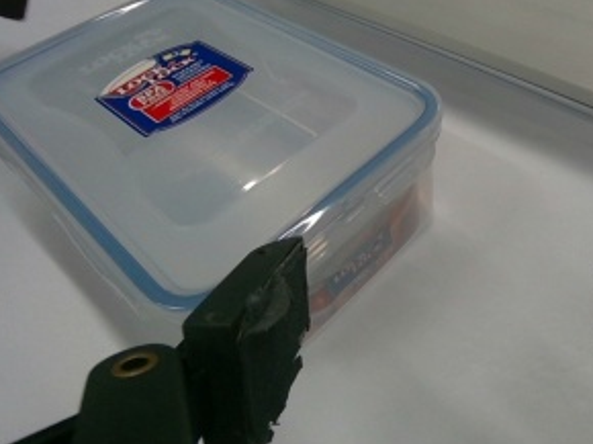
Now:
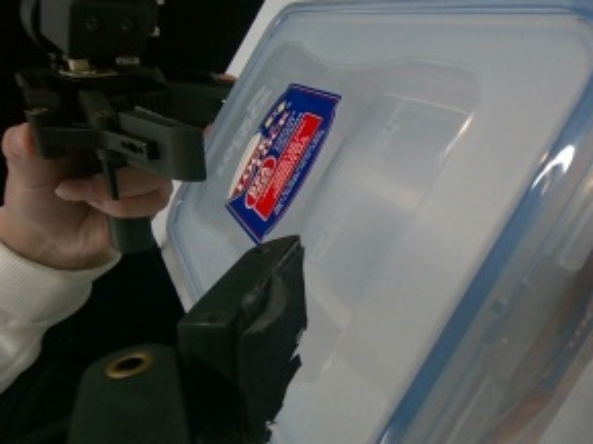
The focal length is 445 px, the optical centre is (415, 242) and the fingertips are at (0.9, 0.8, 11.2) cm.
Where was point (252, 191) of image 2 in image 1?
[140, 98]
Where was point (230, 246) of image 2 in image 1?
[97, 131]
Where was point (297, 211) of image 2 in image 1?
[196, 125]
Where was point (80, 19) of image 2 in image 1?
out of view
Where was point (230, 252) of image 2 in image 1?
[97, 136]
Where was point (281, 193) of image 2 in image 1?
[180, 108]
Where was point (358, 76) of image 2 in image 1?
[270, 64]
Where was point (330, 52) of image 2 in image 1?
[243, 37]
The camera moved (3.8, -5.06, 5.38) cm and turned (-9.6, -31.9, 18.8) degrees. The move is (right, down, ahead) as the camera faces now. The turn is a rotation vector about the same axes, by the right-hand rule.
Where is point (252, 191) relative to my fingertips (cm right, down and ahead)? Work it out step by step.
In image 1: (140, 98)
Lens distortion: small
Without the rotation = (140, 98) rotated by (9.6, 31.9, -18.8) degrees = (370, 93)
Shift in x = 370 - 252 = 118 px
Pixels from centre = 370 - 415 = -45 px
Depth = (focal length × move right - pixels from centre × move ahead) / shift = (445 × 3.8 - (-45) × 5.38) / 118 = (1691 - (-242.1)) / 118 = 1933.1 / 118 = 16.4 cm
Right of the camera = (x - centre x) × depth / focal length = (252 - 415) × 16.4 / 445 = -6.0 cm
Down from the camera = (y - centre y) × depth / focal length = (191 - 242) × 16.4 / 445 = -1.9 cm
From the fingertips = (right, down, depth) - fingertips = (-6.0, -1.9, 16.4) - (0.9, 0.8, 11.2) = (-6.9, -2.7, 5.2) cm
Between the fingers? no
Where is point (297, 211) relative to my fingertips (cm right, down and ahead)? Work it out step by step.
In image 1: (196, 125)
Lens distortion: small
Without the rotation = (196, 125) rotated by (9.6, 31.9, -18.8) degrees = (417, 94)
Shift in x = 417 - 297 = 120 px
Pixels from centre = 417 - 415 = 2 px
Depth = (focal length × move right - pixels from centre × move ahead) / shift = (445 × 3.8 - 2 × 5.38) / 120 = (1691 - 10.76) / 120 = 1680.24 / 120 = 14.0 cm
Right of the camera = (x - centre x) × depth / focal length = (297 - 415) × 14.0 / 445 = -3.7 cm
Down from the camera = (y - centre y) × depth / focal length = (211 - 242) × 14.0 / 445 = -1.0 cm
From the fingertips = (right, down, depth) - fingertips = (-3.7, -1.0, 14.0) - (0.9, 0.8, 11.2) = (-4.6, -1.8, 2.8) cm
Between the fingers? no
